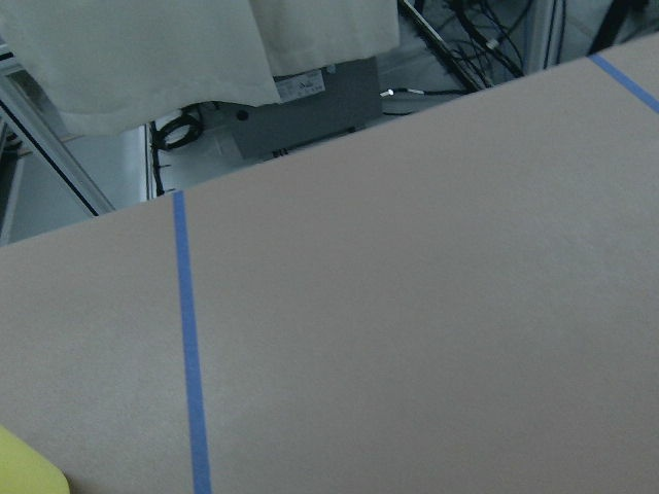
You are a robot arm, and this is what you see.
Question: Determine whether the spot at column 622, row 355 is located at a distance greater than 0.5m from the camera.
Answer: No

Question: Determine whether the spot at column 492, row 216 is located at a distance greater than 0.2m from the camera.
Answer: Yes

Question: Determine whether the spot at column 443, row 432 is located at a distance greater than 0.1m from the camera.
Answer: Yes

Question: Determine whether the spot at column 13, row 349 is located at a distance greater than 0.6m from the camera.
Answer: No

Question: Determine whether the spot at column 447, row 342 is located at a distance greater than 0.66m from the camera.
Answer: No

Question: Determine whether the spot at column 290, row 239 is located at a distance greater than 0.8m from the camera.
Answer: No

